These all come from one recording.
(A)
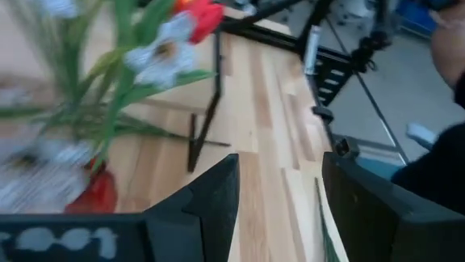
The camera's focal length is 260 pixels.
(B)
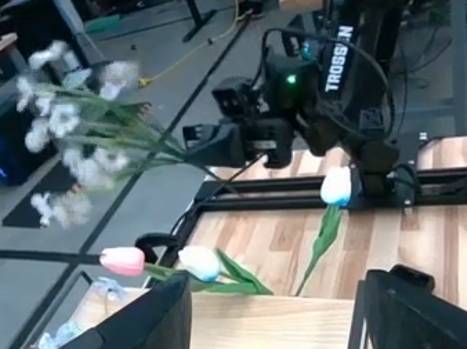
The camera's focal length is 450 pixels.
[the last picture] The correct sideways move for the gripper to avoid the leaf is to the left.
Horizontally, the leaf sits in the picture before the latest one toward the left.
